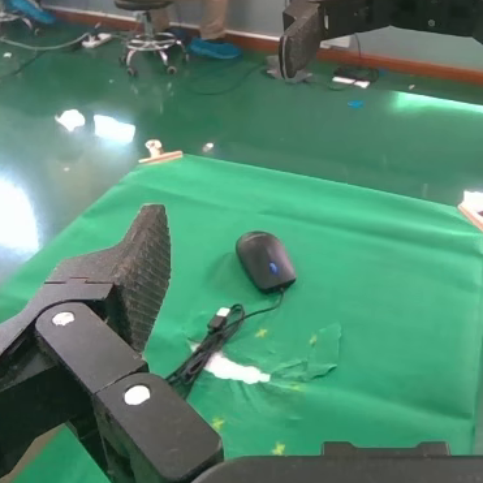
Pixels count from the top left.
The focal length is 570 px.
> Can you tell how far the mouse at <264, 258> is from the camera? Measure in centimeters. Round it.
73 centimeters
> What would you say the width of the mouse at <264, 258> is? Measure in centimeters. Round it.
6 centimeters
